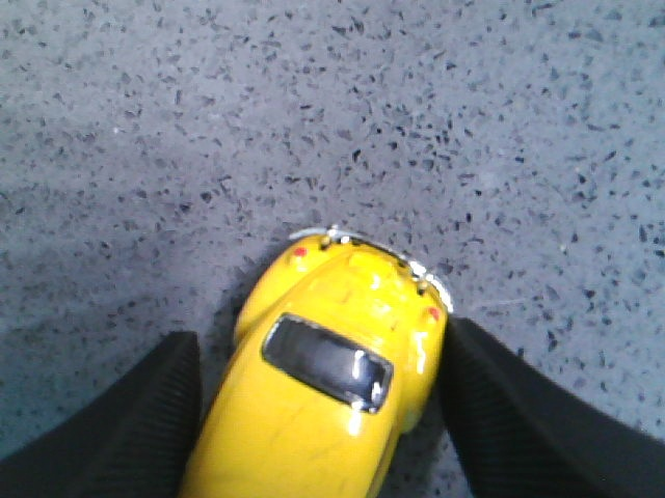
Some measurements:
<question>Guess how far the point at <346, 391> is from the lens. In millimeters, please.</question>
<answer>94 mm.</answer>
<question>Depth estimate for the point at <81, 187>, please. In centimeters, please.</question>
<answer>15.1 cm.</answer>
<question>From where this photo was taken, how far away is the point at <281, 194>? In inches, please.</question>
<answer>5.5 in.</answer>
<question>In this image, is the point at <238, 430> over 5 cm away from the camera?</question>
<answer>Yes.</answer>
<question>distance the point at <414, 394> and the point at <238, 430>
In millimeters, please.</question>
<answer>37 mm.</answer>
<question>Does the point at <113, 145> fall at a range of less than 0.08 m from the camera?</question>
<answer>No.</answer>
